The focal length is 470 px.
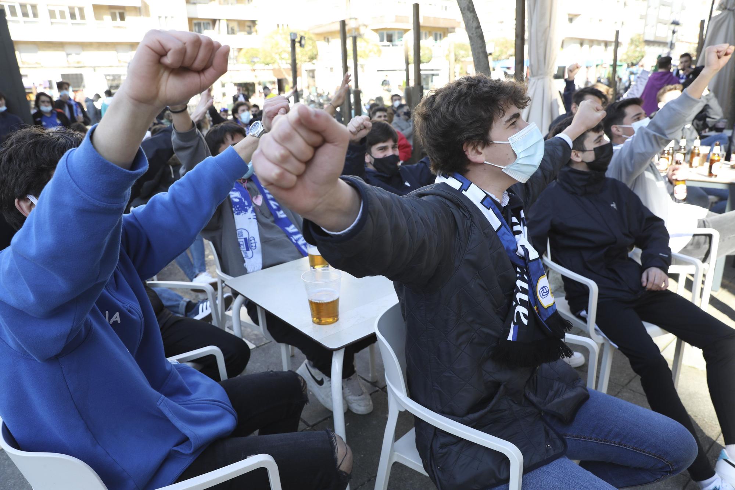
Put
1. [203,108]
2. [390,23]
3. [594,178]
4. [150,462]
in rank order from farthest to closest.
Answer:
[390,23] > [203,108] > [594,178] > [150,462]

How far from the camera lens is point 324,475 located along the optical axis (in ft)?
4.58

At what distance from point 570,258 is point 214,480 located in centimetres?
208

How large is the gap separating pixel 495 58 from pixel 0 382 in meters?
55.3

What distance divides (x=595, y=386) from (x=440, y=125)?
1857 millimetres

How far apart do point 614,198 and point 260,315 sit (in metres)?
2.00

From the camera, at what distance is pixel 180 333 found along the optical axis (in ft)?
7.37

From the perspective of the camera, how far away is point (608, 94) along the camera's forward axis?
4.14m

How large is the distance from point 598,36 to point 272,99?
7019cm

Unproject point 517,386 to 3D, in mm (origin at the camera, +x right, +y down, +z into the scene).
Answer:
(431, 407, 1348)

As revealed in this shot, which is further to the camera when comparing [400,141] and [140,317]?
[400,141]

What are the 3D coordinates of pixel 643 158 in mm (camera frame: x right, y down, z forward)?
(1663, -518, 2832)

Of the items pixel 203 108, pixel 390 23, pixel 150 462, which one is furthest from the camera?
pixel 390 23

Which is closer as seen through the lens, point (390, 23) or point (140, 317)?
point (140, 317)

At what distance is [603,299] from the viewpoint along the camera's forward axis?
2395 millimetres

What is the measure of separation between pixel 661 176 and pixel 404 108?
22.1 feet

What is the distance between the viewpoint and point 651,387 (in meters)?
2.11

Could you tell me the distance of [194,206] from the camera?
151 centimetres

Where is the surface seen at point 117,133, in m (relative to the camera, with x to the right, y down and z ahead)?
(-0.42, -0.19, 0.80)

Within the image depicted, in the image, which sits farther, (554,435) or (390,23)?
(390,23)

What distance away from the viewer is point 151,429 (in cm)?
124

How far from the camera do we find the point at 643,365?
212 cm

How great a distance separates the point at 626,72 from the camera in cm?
3072
